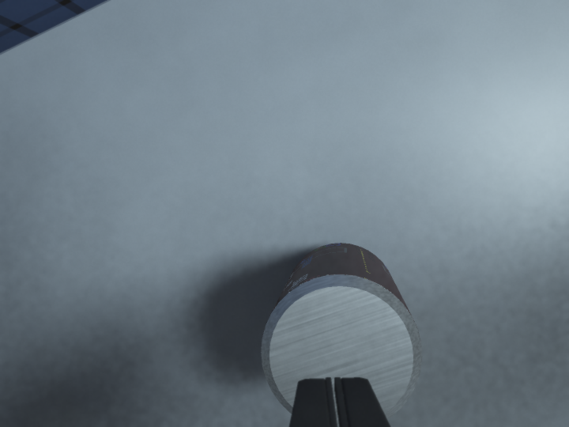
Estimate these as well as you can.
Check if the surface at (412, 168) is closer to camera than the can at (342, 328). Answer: no
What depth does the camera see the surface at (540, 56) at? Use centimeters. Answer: The depth is 33.0cm.
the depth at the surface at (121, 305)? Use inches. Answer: It's 14.4in away.
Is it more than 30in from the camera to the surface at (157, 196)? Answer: no
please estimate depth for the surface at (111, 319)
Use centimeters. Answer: Approximately 36.6cm.
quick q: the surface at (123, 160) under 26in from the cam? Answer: yes
